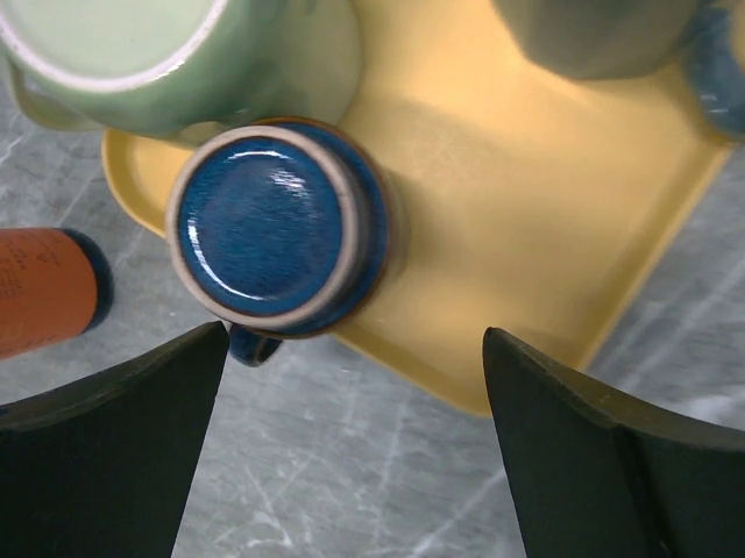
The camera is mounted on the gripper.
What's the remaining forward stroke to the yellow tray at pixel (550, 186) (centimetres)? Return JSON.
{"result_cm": 5.7}
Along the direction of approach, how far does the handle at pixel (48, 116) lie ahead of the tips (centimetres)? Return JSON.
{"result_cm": 7.9}
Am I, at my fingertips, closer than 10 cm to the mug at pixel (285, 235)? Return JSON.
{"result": true}
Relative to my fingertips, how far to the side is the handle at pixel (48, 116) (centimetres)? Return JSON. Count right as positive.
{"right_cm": -12.1}
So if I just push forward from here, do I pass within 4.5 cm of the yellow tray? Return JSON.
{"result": false}
